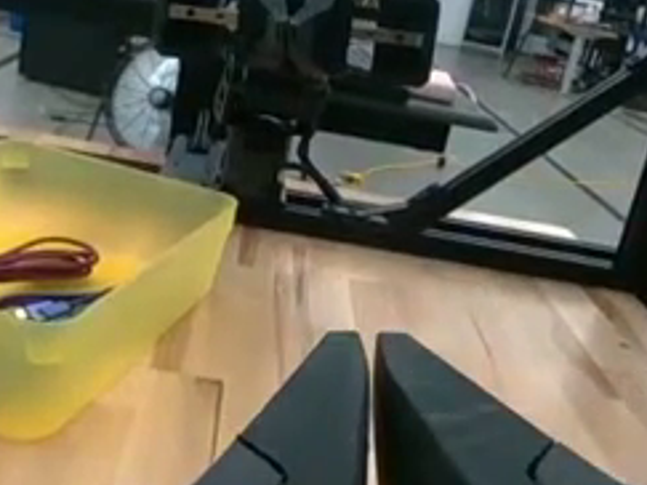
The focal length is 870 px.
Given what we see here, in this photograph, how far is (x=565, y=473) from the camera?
70 mm

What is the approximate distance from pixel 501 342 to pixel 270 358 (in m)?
0.14

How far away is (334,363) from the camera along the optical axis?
95 mm

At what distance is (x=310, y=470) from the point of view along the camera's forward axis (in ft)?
0.23

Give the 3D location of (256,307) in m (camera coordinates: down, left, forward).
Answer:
(0.033, 0.035, 0.445)

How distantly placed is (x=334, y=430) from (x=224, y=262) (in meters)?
0.41

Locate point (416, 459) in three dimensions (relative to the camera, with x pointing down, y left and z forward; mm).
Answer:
(20, -9, 81)

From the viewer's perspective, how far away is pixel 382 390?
9.3cm

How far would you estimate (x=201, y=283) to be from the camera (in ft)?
1.44

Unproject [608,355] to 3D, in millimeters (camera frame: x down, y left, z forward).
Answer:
(62, -157, 483)

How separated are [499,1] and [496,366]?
145.21 inches

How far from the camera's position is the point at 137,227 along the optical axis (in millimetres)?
508

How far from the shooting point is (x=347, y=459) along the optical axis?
0.237ft

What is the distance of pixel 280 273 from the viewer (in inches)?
19.10

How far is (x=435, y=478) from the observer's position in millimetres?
76
